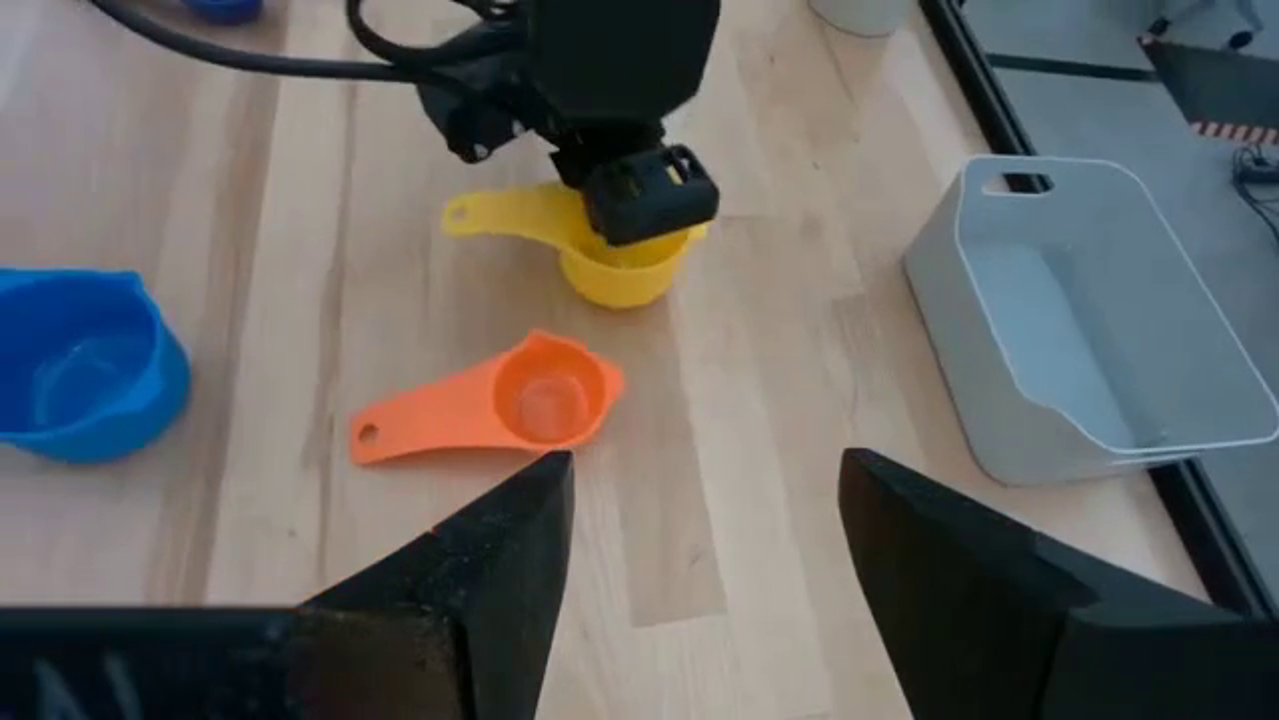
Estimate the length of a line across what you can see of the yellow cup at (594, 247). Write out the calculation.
Actual span ~ 12.4 cm
Endpoints: (448, 207), (677, 271)
Span in pixels = sqrt((677 - 448)**2 + (271 - 207)**2) = 238 px
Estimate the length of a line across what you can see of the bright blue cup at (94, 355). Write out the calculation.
Actual span ~ 8.4 cm
Endpoints: (94, 273), (94, 461)
Span in pixels = 461 - 273 = 188 px
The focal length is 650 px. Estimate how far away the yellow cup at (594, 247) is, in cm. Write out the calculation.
Distance from the camera = focal length * actual span / span in pixels = 650 * 12.4 / 238 = 33.9 cm
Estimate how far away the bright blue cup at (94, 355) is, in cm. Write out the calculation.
Distance from the camera = focal length * actual span / span in pixels = 650 * 8.4 / 188 = 29.0 cm
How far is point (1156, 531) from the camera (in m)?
0.394
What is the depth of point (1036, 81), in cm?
216.7
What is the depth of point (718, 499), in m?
0.350
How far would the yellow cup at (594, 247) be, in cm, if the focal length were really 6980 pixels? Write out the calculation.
Distance from the camera = focal length * actual span / span in pixels = 6980 * 12.4 / 238 = 363.7 cm
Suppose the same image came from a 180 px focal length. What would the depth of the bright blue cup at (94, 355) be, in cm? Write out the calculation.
Distance from the camera = focal length * actual span / span in pixels = 180 * 8.4 / 188 = 8.0 cm
